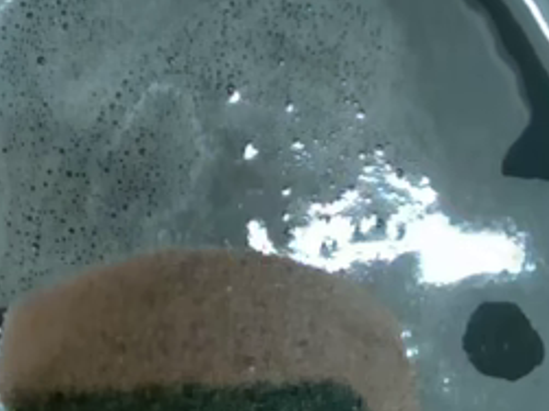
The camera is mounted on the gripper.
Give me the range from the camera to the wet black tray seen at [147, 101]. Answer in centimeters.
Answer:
15.9
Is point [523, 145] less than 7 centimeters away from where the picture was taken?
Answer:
No.
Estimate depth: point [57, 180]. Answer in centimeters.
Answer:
15.7
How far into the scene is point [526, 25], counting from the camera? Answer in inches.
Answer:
6.7
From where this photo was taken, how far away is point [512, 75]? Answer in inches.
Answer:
6.7
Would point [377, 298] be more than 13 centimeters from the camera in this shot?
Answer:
Yes.
